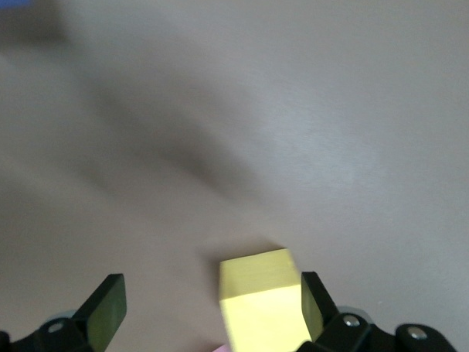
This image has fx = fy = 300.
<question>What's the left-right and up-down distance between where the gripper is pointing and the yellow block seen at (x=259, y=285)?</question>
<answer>Right: 3.2 cm, down: 3.9 cm</answer>
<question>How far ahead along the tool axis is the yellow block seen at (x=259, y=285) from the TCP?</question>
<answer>6.2 cm</answer>
